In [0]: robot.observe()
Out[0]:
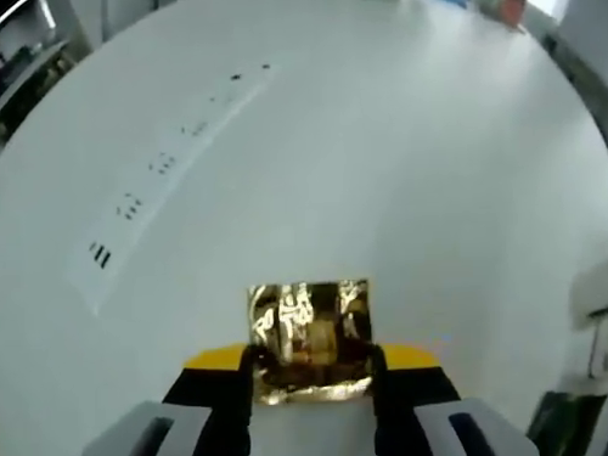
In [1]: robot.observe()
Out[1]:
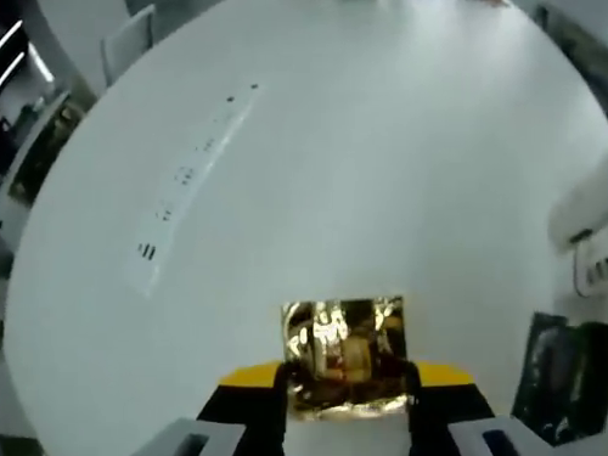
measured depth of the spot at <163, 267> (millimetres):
208
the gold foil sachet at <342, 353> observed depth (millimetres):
108
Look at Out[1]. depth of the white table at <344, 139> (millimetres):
228
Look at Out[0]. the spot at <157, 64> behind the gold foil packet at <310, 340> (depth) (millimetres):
151
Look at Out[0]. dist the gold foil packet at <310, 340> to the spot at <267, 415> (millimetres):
51
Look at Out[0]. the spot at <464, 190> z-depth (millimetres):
165
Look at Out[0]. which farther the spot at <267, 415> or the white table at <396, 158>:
white table at <396, 158>
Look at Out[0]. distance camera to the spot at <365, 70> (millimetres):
230
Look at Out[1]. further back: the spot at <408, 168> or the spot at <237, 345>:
spot at <408, 168>
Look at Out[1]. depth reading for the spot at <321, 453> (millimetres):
125
